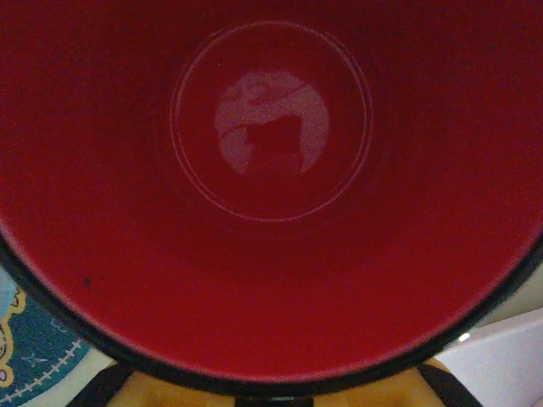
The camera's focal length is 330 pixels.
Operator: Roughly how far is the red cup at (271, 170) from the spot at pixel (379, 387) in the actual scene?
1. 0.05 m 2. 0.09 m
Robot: 2
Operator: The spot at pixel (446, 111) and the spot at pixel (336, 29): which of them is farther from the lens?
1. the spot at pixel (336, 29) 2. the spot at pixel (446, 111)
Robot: 1
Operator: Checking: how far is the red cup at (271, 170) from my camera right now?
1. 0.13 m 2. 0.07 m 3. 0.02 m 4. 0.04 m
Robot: 1
